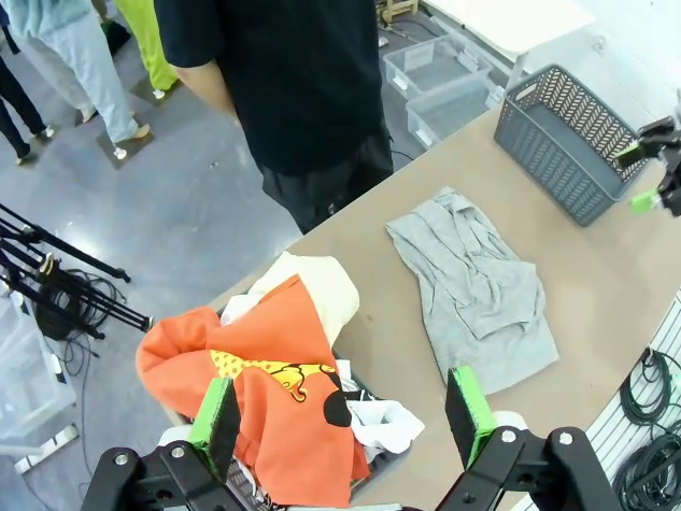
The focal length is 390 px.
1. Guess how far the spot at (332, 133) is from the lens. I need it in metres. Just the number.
0.807
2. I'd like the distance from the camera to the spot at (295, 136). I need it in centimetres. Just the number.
77.3
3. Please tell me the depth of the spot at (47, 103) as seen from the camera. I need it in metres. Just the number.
2.191
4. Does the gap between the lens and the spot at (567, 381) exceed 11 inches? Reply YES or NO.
YES
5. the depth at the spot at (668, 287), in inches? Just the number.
24.2
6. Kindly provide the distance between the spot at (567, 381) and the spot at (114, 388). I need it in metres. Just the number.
1.653
